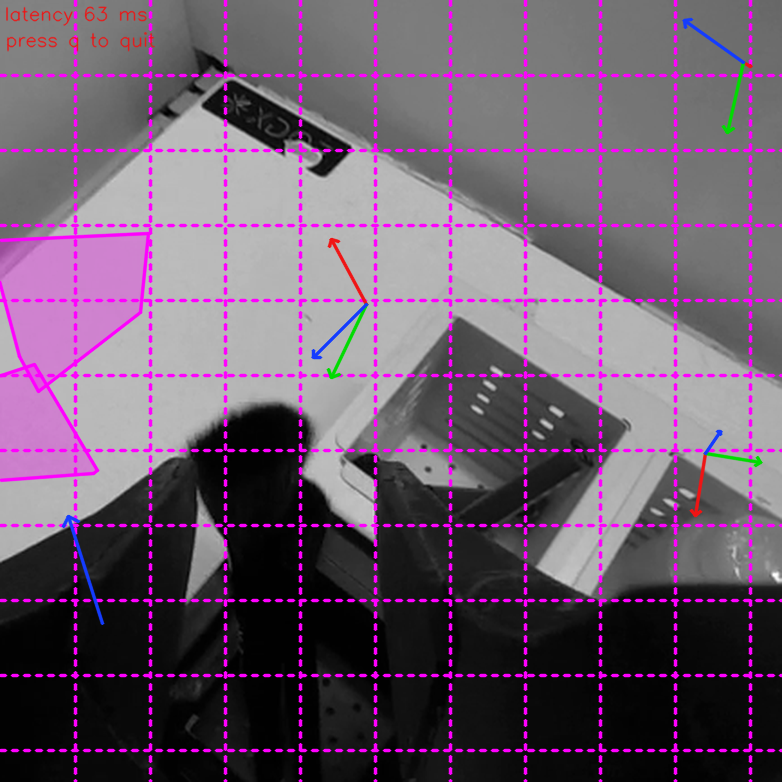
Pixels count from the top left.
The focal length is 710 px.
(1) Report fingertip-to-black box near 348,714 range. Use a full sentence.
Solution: The gap from the gripper tips to the black box near 348,714 is around 21.2 cm.
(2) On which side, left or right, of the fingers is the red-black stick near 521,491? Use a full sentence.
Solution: Relative to the gripper, the red-black stick near 521,491 is on the right.
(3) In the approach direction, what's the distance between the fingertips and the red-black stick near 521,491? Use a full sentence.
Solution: The approach-axis offset between the TCP and the red-black stick near 521,491 is 7.1 cm.
